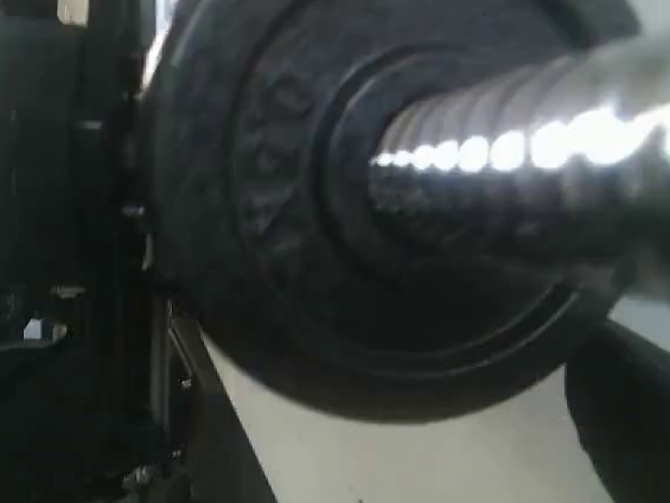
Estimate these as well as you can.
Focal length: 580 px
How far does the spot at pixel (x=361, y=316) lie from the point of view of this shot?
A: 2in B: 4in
B
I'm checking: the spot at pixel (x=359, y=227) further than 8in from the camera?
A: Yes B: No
B
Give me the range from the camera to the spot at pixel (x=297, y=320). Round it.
4in.
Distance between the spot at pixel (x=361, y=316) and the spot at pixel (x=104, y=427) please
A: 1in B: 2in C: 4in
B
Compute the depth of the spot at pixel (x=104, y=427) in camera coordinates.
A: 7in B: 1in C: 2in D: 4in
D
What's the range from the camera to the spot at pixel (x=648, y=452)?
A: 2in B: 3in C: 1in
B
